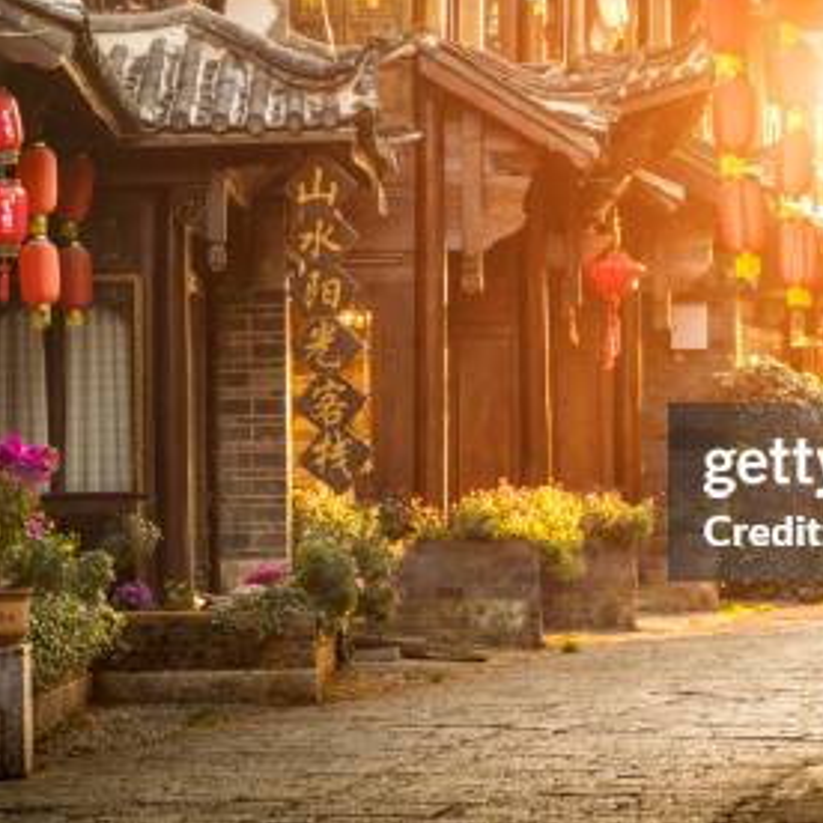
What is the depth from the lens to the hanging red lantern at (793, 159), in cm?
1684.4
